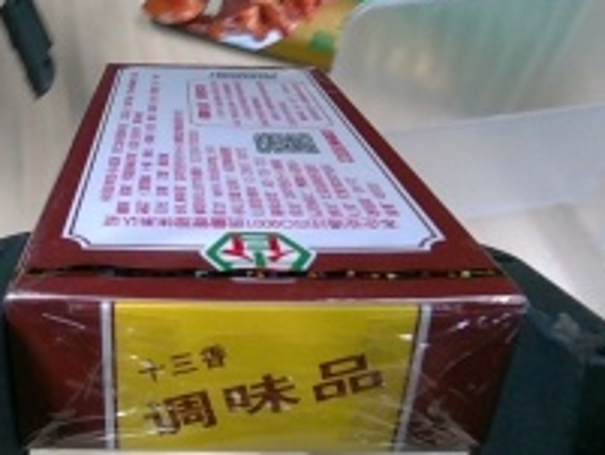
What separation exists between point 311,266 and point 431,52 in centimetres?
21.0

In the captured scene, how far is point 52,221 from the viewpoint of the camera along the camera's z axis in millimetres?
82

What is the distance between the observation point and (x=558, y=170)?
0.30 meters

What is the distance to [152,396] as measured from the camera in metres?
0.07

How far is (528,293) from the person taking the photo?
0.281 feet

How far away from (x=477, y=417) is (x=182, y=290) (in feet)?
0.13

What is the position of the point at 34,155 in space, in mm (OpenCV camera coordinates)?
(-128, -35, 296)

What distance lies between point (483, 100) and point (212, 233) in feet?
0.78

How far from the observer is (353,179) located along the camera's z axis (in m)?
0.10

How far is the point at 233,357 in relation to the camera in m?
0.07

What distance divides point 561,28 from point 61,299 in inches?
10.62

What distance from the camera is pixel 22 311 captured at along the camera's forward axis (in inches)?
2.69

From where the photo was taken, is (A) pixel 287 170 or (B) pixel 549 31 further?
(B) pixel 549 31

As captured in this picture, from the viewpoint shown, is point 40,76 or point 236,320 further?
point 40,76

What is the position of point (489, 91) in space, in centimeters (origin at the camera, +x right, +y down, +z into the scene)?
(7.6, -5.7, 29.6)

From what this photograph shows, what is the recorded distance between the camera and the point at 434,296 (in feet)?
0.26

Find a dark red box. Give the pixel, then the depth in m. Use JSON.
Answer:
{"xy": [257, 236], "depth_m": 0.084}
